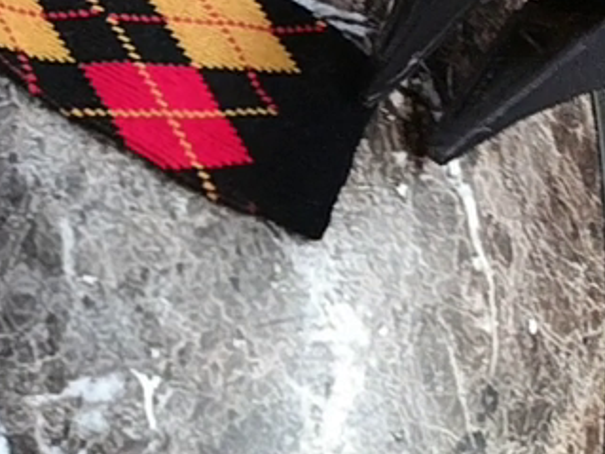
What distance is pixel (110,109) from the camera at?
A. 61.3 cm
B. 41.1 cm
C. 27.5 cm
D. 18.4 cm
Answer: D.
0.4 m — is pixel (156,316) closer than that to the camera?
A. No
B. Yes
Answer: B.
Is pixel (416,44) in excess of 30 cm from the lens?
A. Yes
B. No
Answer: B.
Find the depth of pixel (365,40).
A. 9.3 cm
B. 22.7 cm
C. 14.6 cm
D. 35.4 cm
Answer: B.
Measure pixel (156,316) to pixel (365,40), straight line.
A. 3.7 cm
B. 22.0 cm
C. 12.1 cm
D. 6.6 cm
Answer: C.
